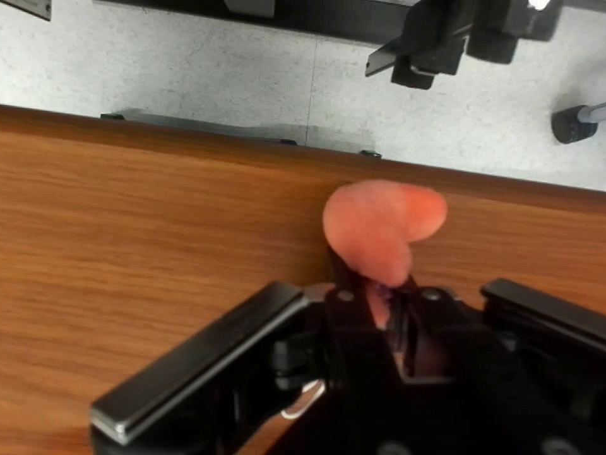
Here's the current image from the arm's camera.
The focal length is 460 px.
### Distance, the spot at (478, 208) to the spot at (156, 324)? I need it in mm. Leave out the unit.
144

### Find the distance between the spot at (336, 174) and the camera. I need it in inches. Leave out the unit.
7.5

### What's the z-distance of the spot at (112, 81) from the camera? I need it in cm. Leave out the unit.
88.8

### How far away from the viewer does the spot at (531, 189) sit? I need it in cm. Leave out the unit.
20.5

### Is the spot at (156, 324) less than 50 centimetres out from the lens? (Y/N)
Y

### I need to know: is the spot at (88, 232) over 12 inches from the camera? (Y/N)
N

